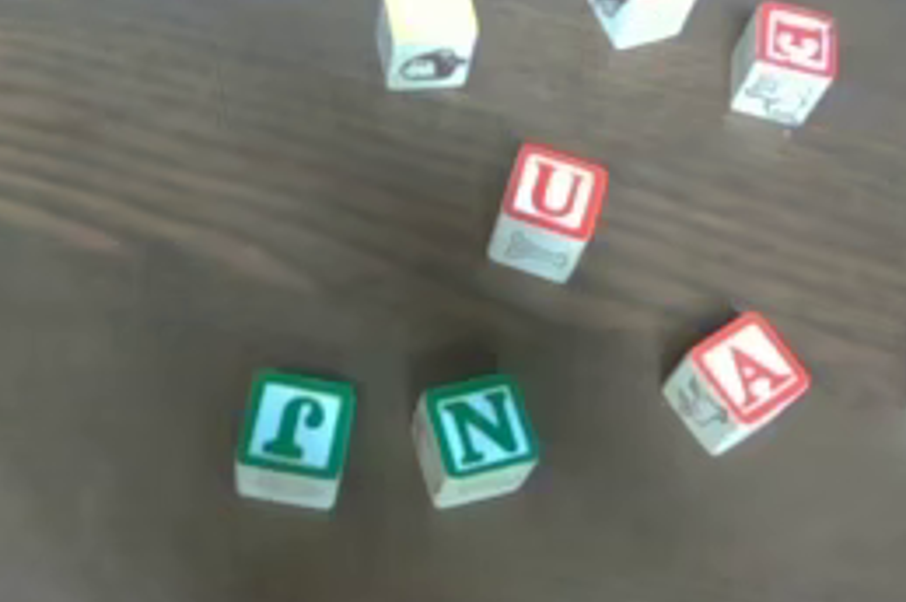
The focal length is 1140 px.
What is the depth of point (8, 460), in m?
0.343
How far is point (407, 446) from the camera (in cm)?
36.2
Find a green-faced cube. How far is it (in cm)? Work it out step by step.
Pixel: (295, 404)
Endpoints: (283, 503), (304, 376)
Size in the image = √((304 − 283)² + (503 − 376)²) = 129 px
Physical size ≈ 3.8 cm
Depth = focal length × physical size / size in the image = 1140 × 3.8 / 129 = 33.6 cm
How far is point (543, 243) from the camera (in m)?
0.375
